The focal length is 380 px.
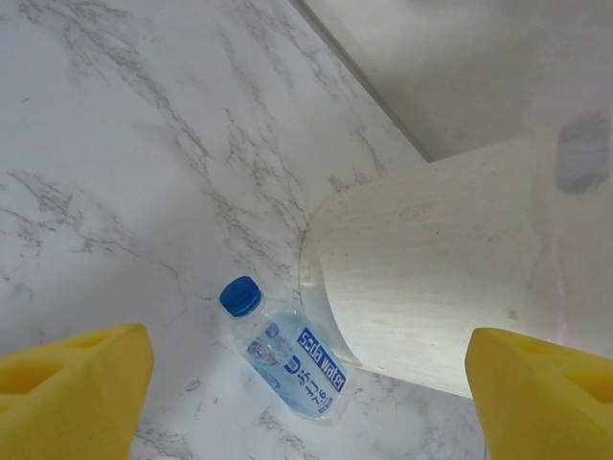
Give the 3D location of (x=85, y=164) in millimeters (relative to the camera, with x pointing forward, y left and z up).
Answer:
(269, 159, 46)

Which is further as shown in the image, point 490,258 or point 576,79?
point 576,79

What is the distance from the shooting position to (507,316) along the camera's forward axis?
244 millimetres

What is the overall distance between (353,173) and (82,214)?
32.7 centimetres

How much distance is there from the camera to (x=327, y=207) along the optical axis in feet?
1.39

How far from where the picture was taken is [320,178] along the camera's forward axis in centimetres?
44.9

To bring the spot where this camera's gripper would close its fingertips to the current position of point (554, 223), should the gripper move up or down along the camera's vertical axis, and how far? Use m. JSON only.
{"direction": "up", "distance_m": 0.032}

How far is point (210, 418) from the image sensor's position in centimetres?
31.4

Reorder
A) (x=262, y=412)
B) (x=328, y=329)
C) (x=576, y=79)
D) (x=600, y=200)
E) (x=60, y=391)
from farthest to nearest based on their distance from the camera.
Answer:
(x=576, y=79)
(x=328, y=329)
(x=262, y=412)
(x=600, y=200)
(x=60, y=391)

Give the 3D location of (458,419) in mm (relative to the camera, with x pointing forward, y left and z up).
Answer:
(631, -260, -324)

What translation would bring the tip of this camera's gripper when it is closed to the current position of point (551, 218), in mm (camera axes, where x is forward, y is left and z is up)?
(135, -151, 35)

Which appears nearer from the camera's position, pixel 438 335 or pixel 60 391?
pixel 60 391

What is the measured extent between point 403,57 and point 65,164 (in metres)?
0.44

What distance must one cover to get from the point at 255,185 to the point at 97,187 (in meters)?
0.15

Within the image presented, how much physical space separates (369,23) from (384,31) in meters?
0.02

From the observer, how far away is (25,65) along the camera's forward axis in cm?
25.0

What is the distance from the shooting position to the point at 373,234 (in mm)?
341

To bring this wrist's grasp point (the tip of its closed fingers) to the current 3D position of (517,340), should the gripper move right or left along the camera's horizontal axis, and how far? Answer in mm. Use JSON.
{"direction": "right", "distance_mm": 47}

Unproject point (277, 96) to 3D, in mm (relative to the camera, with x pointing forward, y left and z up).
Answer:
(413, 31, 146)

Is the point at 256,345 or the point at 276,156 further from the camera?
the point at 276,156

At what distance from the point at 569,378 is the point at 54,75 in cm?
32.6

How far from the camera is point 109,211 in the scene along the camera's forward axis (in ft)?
0.91

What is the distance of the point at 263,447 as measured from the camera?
34.9 centimetres

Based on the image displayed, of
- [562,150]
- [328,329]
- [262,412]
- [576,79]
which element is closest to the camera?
[562,150]

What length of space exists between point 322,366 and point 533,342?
27.0 cm

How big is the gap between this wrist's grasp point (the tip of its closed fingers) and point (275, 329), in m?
0.23

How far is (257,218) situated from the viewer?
1.228ft
